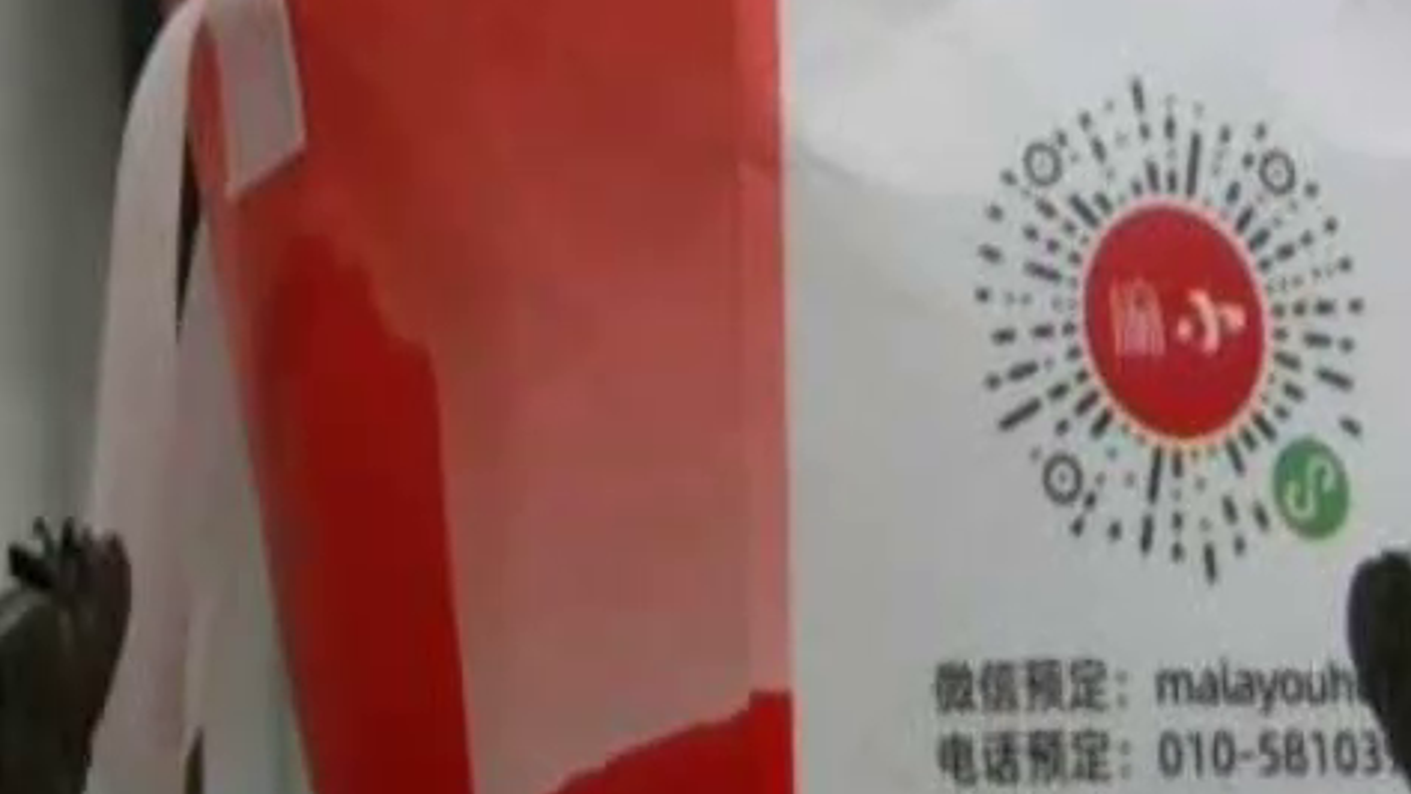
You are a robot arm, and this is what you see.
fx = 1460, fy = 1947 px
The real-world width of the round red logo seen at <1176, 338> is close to 2.2 cm.
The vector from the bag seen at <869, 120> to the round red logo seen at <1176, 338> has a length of 4.1 cm.
